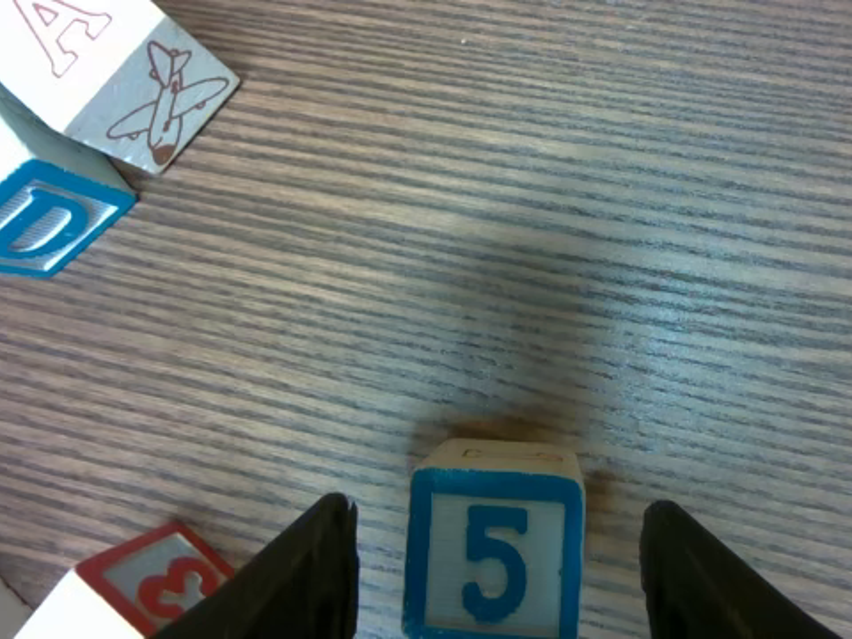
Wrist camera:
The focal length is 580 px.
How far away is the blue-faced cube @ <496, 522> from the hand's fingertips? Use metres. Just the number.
0.003
